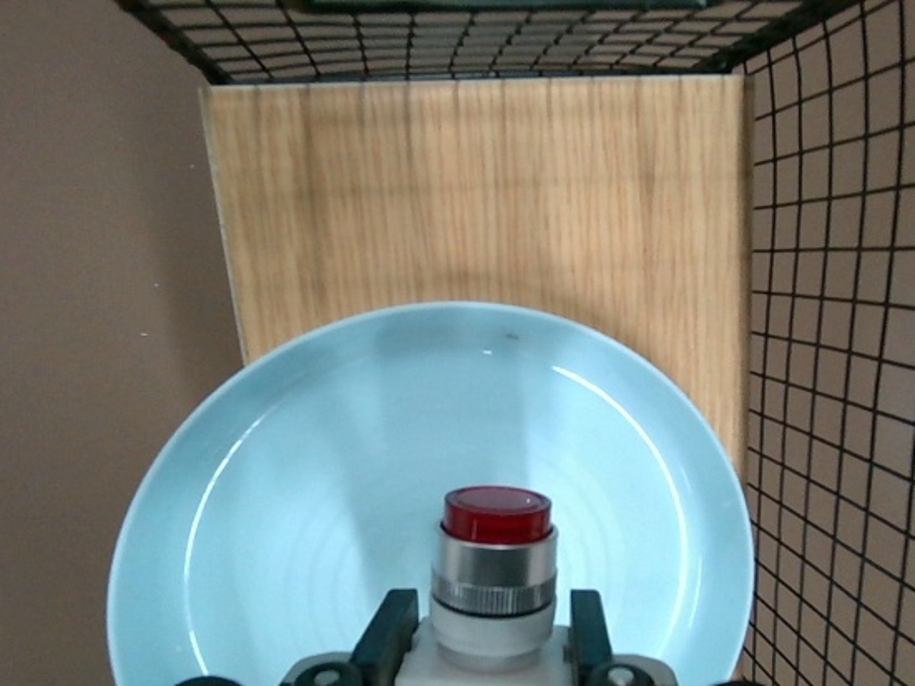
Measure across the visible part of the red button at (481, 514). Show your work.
Actual size ≈ 2.2 cm
Edges: (444, 514), (548, 514)
Size in the image = 548 − 444 = 104 px
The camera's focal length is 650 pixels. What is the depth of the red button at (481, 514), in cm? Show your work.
Depth = focal length × actual size / size in the image = 650 × 2.2 / 104 = 13.8 cm
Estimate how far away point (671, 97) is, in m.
0.185
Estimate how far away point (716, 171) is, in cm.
19.2
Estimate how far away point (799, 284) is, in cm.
37.6
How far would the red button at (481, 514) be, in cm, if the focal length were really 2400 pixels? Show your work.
Depth = focal length × actual size / size in the image = 2400 × 2.2 / 104 = 50.8 cm
